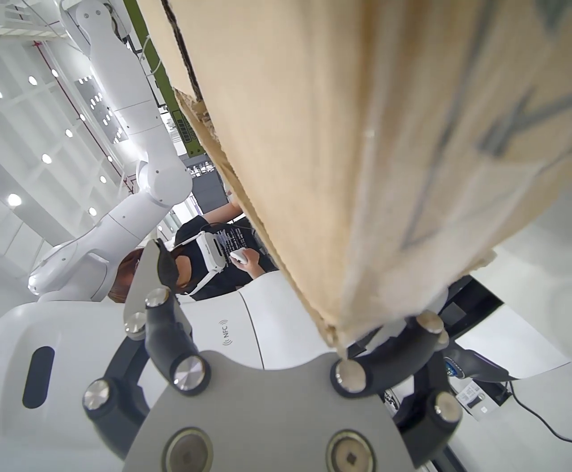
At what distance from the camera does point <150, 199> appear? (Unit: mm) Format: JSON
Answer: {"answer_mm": 465}
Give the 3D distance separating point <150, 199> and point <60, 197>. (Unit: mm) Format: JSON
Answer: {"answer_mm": 6201}
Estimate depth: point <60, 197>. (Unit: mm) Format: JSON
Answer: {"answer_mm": 4537}
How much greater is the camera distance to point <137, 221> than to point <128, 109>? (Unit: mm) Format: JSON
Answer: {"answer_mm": 88}
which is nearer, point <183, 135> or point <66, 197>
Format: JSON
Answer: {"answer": "point <183, 135>"}
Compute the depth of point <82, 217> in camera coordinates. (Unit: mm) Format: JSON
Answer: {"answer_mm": 4997}
